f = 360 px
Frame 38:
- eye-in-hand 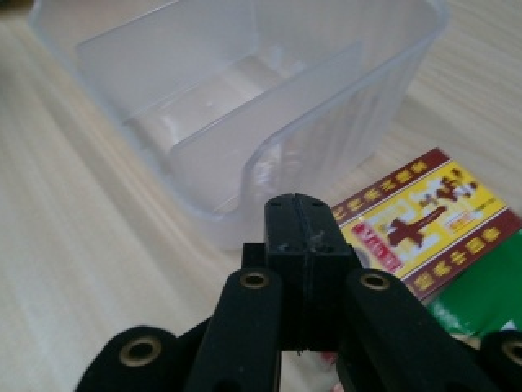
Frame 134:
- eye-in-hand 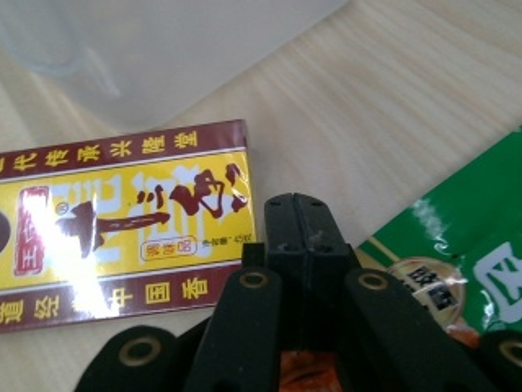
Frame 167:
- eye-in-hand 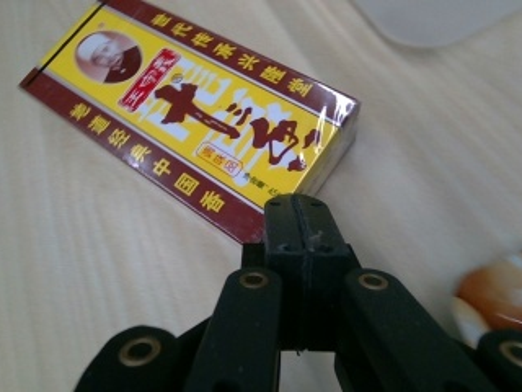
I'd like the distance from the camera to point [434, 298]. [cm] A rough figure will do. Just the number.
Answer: 11
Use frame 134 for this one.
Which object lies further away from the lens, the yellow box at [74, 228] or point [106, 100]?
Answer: point [106, 100]
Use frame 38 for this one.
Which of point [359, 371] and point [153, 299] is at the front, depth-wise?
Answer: point [359, 371]
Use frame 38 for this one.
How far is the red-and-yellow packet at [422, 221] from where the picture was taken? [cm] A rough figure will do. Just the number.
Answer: 17
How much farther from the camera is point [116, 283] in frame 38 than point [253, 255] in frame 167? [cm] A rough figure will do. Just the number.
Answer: 10
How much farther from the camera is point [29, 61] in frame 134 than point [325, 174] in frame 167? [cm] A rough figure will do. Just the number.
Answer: 3
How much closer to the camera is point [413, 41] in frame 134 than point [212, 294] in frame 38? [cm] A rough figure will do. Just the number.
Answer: 3
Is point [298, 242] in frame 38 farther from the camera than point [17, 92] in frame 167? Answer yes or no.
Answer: No
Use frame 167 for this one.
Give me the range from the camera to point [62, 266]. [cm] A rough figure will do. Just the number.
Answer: 14
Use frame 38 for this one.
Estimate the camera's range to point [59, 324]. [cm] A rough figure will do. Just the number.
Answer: 18
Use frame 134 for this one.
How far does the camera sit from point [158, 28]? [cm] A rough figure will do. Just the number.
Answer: 16
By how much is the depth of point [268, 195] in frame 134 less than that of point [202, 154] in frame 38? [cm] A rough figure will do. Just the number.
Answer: 4
